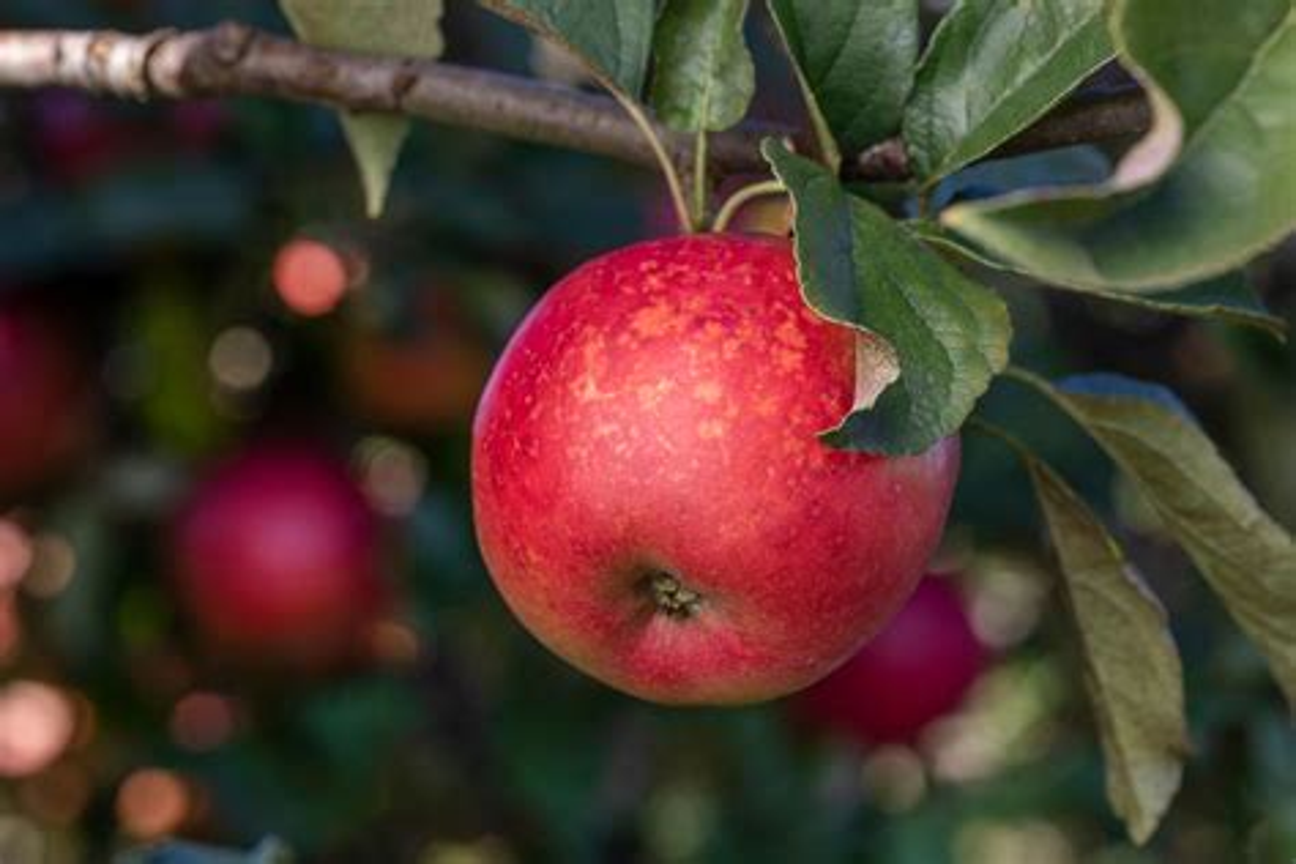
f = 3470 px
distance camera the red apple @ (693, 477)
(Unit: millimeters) The camera is 509 millimeters from the red apple @ (693, 477).
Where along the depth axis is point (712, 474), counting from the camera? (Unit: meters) The depth is 0.509 meters.
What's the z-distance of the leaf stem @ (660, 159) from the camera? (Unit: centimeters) Its depth is about 56.4 centimeters.
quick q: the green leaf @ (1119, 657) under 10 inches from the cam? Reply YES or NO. NO
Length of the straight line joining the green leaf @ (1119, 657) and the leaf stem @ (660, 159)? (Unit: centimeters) I get 11.3 centimeters.
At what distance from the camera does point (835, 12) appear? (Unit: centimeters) Maybe 54.3 centimeters.
